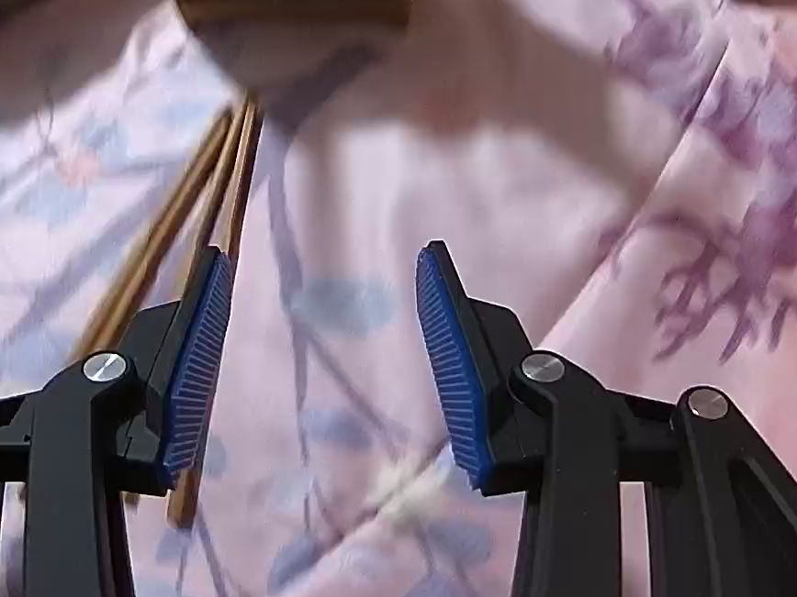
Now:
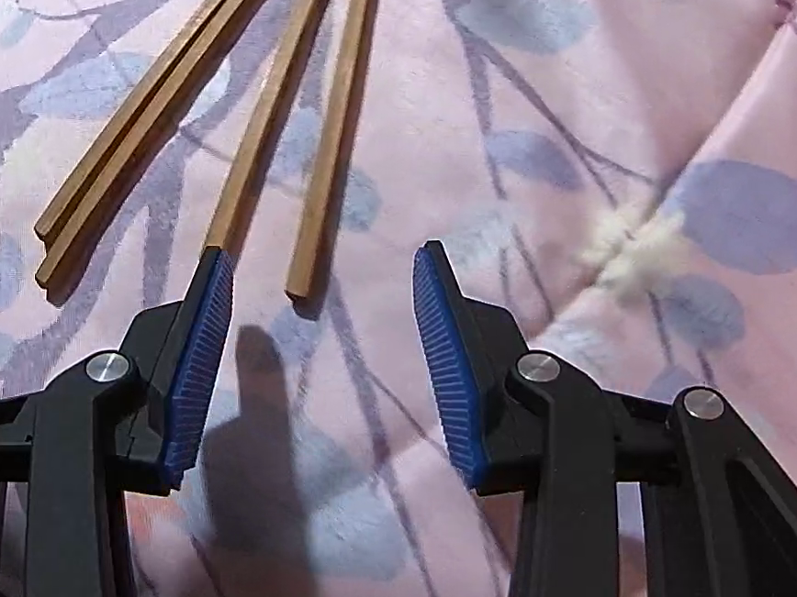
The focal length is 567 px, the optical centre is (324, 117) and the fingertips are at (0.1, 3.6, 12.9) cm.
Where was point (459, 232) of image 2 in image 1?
[277, 485]
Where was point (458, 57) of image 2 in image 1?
[287, 345]
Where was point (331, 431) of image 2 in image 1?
out of view
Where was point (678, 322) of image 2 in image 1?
[438, 544]
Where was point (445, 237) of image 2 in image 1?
[268, 489]
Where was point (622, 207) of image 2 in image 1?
[400, 464]
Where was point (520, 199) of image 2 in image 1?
[320, 462]
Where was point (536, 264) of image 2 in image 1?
[329, 506]
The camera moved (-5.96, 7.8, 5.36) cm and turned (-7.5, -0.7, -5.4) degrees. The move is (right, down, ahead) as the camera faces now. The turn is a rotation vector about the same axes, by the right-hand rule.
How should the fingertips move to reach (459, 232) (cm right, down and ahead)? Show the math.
Match in image 1: (277, 485)
Lens distortion: too large to triangulate
Depth by eye ≈ 13.6 cm
Right of the camera ≈ 3.3 cm
Down from the camera ≈ 2.9 cm
Offset = (right, down, depth) - fingertips = (3.3, 2.9, 13.6) - (0.1, 3.6, 12.9) = (3.2, -0.7, 0.7) cm
Is that point where the fingertips would close? maybe
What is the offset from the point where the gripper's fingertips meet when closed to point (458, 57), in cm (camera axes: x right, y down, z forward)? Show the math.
Match in image 1: (287, 345)
Lens distortion: too large to triangulate
Depth by eye ≈ 16.7 cm
Right of the camera = (x - centre x) × depth / focal length = (458 - 324) × 16.7 / 567 = 3.9 cm
Down from the camera = (y - centre y) × depth / focal length = (57 - 117) × 16.7 / 567 = -1.8 cm
Offset = (right, down, depth) - fingertips = (3.9, -1.8, 16.7) - (0.1, 3.6, 12.9) = (3.8, -5.4, 3.8) cm
Is that point where the fingertips would close? no
